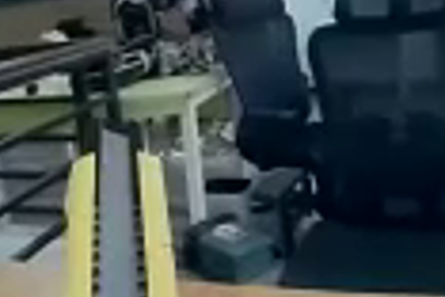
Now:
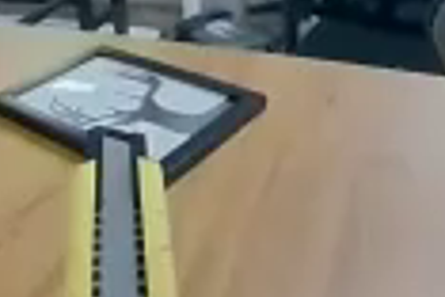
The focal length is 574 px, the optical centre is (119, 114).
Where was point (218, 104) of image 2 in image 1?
out of view
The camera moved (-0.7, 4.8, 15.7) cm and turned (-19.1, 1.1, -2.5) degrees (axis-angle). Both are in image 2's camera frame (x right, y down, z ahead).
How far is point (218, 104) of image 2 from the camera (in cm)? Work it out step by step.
Same point in image 1: out of view, so can't triangulate
Depth ≈ 49.9 cm
